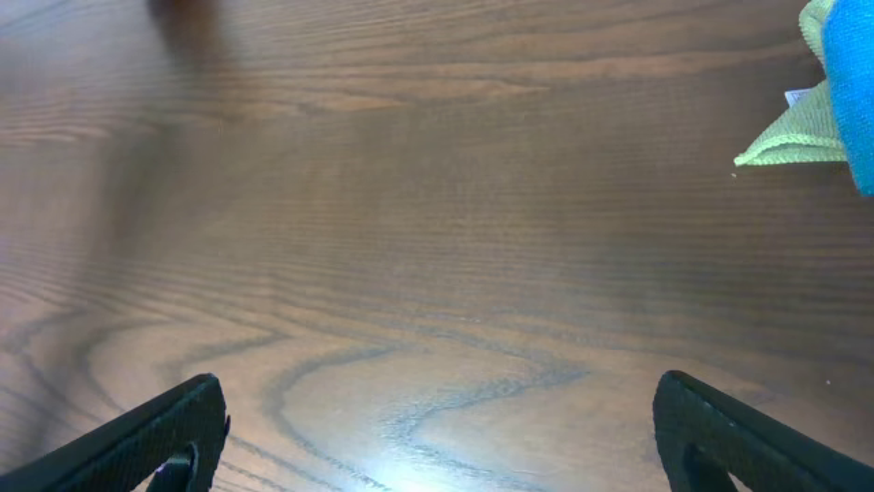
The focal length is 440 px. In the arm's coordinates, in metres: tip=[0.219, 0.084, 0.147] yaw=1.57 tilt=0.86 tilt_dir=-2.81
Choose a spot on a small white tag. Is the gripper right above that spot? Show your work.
Small white tag: at (794, 94)
Where the gripper would land: (540, 412)
Error right in the image: about 0.149 m
Error up in the image: about 0.161 m
Image right, in the arm's axes = (cos(yaw), sin(yaw)) = (cos(1.57), sin(1.57)) = (0.001, 1.000)
Image up, in the arm's axes = (-sin(yaw), cos(yaw)) = (-1.000, 0.001)
Move = error right * image right + error up * image up = 0.149 * (0.001, 1.000) + 0.161 * (-1.000, 0.001) = (-0.161, 0.149) m
New position = tip + move = (0.219, 0.084) + (-0.161, 0.149) = (0.058, 0.233) m
Distance to move = sqrt((-0.161)^2 + 0.149^2) = 0.219 m
Lined up (within 0.02 m)? 0.219 >= 0.02, so no
